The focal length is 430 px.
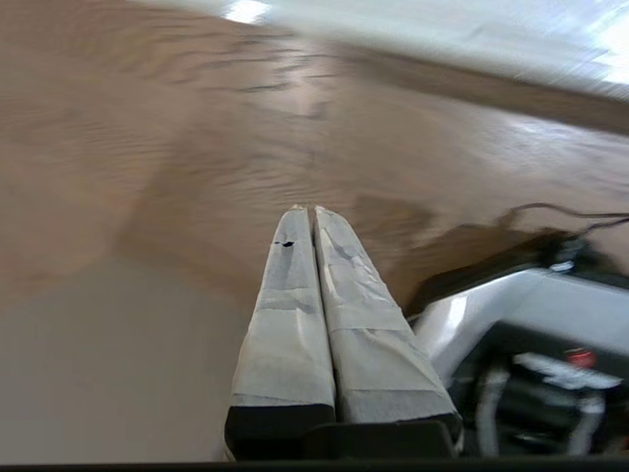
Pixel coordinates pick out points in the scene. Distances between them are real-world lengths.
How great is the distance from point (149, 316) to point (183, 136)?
44.0cm

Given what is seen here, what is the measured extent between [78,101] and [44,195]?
0.332 meters

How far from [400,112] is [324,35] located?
0.215m

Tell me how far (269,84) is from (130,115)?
14.85 inches

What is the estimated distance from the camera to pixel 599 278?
645mm

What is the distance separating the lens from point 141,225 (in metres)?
1.125

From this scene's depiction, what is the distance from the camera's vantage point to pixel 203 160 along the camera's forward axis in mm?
1010

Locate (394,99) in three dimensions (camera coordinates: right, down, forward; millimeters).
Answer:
(154, -265, 857)

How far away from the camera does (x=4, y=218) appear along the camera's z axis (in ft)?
4.200

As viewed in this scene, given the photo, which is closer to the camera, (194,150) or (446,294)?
(446,294)

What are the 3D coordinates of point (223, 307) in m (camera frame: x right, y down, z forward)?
(-0.235, 0.184, 1.084)

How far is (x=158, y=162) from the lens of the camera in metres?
1.048

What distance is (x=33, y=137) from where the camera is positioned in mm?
1142

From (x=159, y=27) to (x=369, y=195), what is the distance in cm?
59.9

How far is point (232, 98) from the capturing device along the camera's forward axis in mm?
943

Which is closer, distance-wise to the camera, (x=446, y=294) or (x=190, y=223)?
(x=446, y=294)

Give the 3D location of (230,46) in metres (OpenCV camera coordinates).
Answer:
(-0.179, -0.405, 0.909)

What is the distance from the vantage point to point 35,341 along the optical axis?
33.05 inches

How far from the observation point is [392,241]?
0.950 meters

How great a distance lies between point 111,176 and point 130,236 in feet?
0.562
